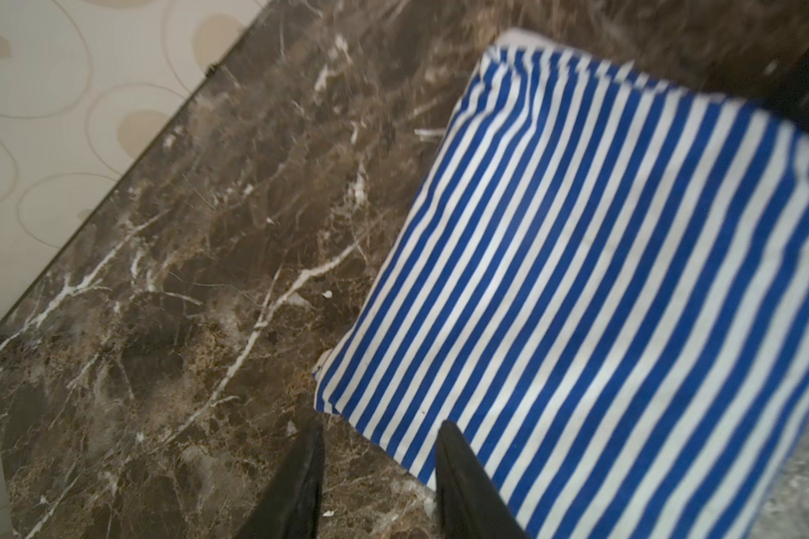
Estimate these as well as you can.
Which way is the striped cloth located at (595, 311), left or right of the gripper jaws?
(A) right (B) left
(A)
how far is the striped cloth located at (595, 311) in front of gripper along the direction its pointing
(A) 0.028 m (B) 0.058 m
(B)
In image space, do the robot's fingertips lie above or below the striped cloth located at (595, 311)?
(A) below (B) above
(A)
